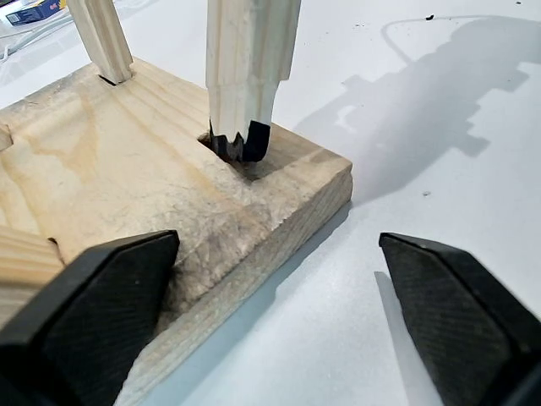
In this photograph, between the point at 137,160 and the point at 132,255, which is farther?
the point at 137,160

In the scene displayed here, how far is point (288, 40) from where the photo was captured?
3.55 inches

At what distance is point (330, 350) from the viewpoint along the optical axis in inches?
3.47

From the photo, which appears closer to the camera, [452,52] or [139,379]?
[139,379]

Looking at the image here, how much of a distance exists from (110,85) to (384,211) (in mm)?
203

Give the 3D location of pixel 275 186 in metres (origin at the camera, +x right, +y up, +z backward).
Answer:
(0.000, 0.014, -0.107)

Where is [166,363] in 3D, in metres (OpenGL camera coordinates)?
(-0.036, -0.048, -0.086)

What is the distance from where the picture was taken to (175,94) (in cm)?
16.3

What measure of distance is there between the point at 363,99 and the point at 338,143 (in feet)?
0.147

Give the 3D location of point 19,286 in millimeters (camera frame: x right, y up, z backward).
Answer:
(-73, -19, -72)

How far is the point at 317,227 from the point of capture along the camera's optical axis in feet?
0.383

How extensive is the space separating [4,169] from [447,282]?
8.66 inches

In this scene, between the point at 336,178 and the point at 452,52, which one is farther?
the point at 452,52

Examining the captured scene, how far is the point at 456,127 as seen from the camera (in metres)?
0.142

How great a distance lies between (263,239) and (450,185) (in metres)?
0.095

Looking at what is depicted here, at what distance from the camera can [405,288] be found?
0.079 metres

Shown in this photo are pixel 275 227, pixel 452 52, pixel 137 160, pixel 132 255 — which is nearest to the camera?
pixel 132 255

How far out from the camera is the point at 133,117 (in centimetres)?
15.4

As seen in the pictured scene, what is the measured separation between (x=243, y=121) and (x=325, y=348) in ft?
0.295

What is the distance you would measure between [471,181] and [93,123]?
211mm

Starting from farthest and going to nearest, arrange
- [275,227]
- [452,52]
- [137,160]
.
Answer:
[452,52]
[137,160]
[275,227]

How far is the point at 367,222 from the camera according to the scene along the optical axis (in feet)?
0.381

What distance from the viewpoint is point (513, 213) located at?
0.352 ft
